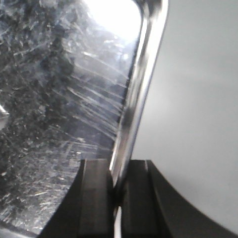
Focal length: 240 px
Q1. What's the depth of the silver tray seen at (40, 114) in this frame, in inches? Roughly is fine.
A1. 6 in

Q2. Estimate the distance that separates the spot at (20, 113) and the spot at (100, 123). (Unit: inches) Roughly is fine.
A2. 2 in

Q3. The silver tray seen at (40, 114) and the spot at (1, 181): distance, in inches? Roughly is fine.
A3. 2 in

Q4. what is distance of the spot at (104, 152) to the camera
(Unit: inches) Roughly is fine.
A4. 6 in

